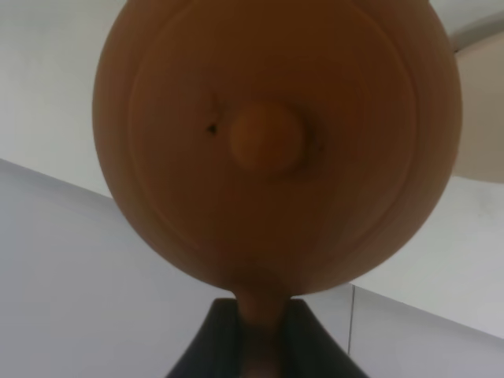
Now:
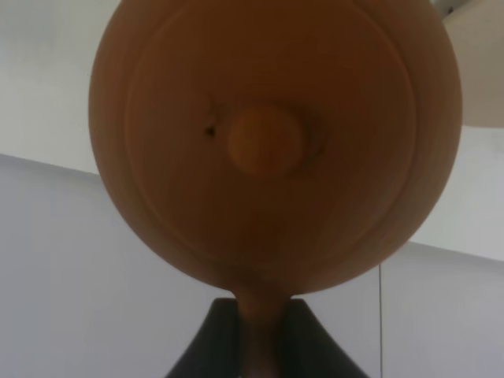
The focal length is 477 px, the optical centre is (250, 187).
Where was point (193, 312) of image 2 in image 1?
[145, 343]
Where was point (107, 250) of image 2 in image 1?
[63, 265]
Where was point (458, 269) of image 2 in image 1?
[427, 330]
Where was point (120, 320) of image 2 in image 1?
[64, 342]
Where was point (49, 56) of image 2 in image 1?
[34, 51]
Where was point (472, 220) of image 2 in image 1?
[447, 280]
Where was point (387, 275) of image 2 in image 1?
[353, 327]
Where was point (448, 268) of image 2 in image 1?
[416, 328]
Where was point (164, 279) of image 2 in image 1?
[119, 304]
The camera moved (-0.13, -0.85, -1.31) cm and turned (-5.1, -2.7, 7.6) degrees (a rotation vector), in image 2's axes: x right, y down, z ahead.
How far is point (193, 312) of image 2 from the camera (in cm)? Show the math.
Match in image 1: (145, 343)
Lens distortion: small
With the camera's turn undone = (145, 343) rotated by (5.1, 2.7, -7.6) degrees = (189, 307)
Parallax in y = 307 - 312 = -5 px, too small to triangulate
Depth by eye ≈ 39.2 cm
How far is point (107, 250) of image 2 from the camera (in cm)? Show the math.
Match in image 1: (63, 265)
Lens distortion: small
With the camera's turn undone = (63, 265) rotated by (5.1, 2.7, -7.6) degrees = (99, 243)
Parallax in x = 99 - 107 = -8 px, too small to triangulate
Depth by eye ≈ 38.2 cm
